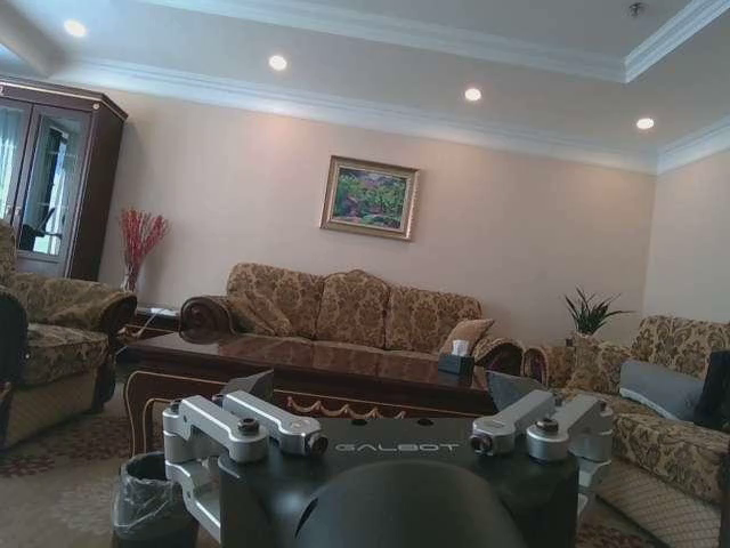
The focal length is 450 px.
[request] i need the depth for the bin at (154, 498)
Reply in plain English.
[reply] Somewhere near 3.6 ft.
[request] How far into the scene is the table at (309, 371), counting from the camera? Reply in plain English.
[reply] Its depth is about 5.5 ft.
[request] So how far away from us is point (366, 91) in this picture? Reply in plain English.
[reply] It's roughly 12.3 ft from the lens.
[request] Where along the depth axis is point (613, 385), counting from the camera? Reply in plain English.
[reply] The depth is 8.0 ft.
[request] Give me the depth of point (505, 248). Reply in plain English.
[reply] Maybe 12.9 ft.
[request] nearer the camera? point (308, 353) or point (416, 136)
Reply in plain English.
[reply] I'd say point (308, 353).
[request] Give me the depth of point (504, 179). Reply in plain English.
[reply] I'd say 13.0 ft.
